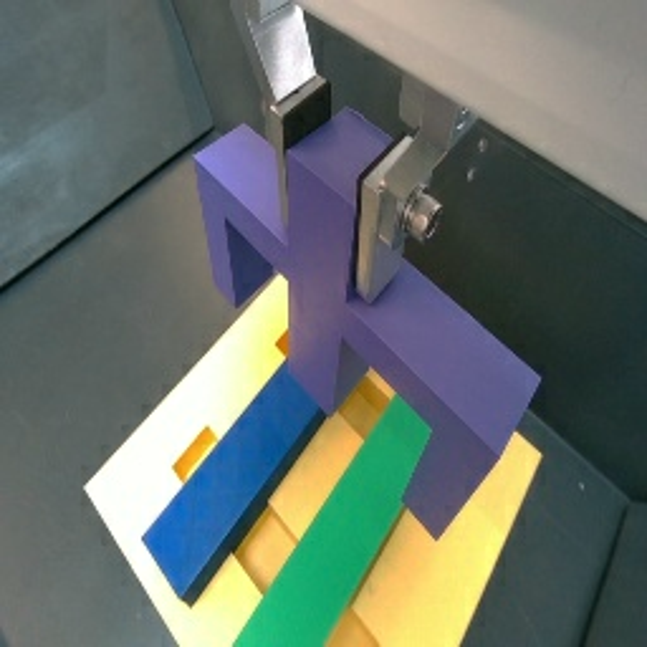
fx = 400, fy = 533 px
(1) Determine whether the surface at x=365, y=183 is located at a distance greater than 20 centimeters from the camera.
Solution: No
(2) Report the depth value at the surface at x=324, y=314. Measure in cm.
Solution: I'd say 16 centimeters.
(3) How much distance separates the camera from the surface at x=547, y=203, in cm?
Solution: Looks like 29 centimeters.
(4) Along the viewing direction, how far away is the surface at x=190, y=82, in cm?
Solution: Roughly 49 centimeters from the viewpoint.
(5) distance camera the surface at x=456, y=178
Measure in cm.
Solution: It's roughly 33 centimeters from the lens.
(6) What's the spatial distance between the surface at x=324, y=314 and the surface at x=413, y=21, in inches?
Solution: About 4 inches apart.
